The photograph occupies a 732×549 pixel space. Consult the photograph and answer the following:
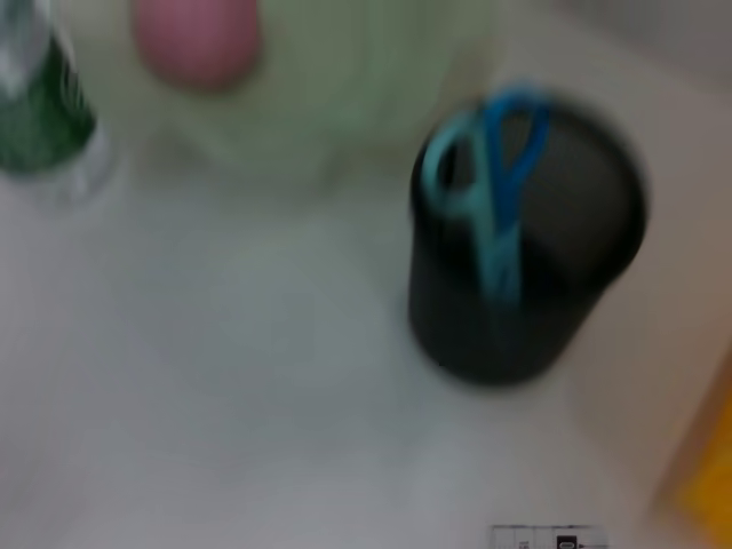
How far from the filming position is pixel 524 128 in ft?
0.858

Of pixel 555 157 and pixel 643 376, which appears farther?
pixel 643 376

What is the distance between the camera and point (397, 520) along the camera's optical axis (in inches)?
11.66

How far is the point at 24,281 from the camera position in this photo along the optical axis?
1.127 feet

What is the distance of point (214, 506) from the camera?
0.987 ft

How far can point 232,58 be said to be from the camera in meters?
0.369

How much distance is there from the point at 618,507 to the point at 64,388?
0.251 meters

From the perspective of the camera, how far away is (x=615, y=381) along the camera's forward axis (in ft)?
1.034

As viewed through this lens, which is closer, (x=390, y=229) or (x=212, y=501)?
(x=212, y=501)

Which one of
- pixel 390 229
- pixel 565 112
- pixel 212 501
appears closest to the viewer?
pixel 565 112

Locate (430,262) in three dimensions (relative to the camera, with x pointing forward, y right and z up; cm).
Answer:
(25.5, 2.1, 0.5)

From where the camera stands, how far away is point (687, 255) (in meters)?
0.337

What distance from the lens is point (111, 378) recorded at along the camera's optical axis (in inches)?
12.76

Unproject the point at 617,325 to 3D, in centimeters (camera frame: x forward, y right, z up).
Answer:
(32.5, 11.3, -2.3)

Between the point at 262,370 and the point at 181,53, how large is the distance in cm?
16.9

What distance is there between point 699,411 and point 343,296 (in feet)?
0.551

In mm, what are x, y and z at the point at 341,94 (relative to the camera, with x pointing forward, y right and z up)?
(375, -17, 98)

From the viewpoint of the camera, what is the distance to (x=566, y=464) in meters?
0.302

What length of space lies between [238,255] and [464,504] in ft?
0.521

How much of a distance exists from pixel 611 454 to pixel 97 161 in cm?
28.8

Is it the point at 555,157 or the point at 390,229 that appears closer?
the point at 555,157

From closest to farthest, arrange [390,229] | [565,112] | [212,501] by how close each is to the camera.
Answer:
[565,112], [212,501], [390,229]

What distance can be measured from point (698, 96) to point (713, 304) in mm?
117
